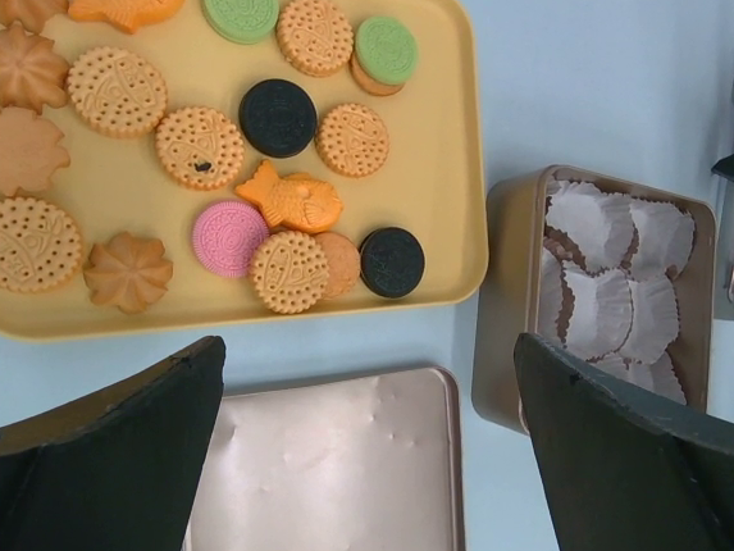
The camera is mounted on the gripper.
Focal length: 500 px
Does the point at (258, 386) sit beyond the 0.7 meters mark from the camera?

Nope

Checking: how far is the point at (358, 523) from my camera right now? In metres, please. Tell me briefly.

The point at (358, 523) sits about 0.323 meters away.

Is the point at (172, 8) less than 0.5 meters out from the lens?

Yep

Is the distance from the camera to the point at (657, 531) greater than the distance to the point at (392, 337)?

Nope

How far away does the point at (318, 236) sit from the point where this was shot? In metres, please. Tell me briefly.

0.309 meters, roughly.

